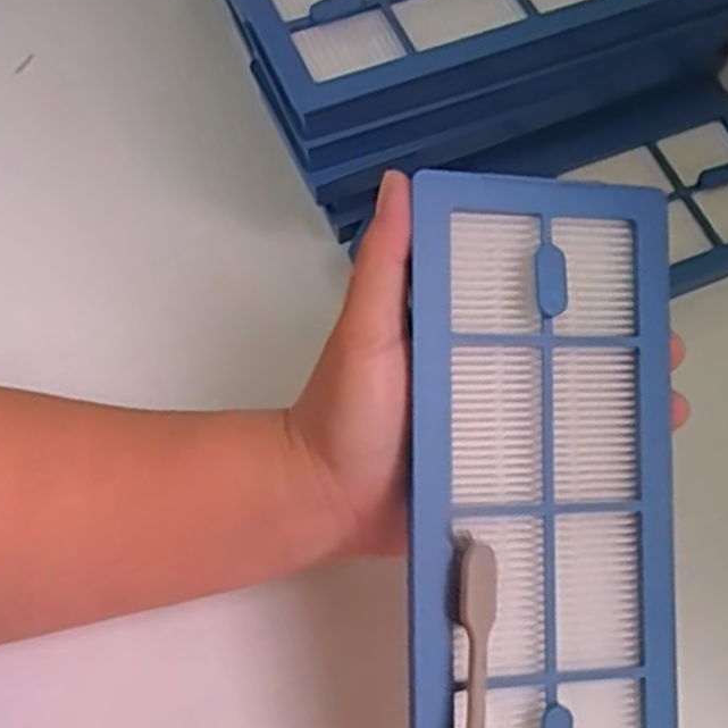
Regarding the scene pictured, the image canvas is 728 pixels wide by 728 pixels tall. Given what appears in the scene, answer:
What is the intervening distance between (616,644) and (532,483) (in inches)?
2.27

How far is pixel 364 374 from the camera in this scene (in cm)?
25.6

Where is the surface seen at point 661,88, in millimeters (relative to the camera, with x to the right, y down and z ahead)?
(141, -130, 406)

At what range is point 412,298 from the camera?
25.9 cm

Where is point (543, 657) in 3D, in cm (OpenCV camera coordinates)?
(5.6, 9.2, 26.1)

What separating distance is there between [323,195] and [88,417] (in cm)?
13.4

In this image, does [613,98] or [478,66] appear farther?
[613,98]

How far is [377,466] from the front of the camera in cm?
26.1

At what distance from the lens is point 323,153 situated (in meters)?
0.342

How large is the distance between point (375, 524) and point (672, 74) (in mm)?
267

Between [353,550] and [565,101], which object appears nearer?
[353,550]

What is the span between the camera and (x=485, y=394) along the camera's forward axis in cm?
27.0

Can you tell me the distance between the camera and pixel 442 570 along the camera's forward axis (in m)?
0.256

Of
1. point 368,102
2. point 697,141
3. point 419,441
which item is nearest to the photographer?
point 419,441

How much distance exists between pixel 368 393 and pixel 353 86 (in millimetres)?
132

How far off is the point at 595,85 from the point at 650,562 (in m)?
0.213

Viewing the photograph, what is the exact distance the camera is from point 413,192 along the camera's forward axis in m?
0.260

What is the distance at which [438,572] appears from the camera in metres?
0.256

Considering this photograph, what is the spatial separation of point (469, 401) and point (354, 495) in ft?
0.153

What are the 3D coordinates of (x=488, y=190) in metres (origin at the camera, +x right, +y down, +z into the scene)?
(0.039, -0.053, 0.266)

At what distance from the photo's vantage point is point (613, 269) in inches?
10.92

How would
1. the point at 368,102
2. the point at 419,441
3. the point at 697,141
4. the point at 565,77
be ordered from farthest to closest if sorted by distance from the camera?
the point at 697,141 > the point at 565,77 > the point at 368,102 > the point at 419,441

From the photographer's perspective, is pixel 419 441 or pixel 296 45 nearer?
pixel 419 441
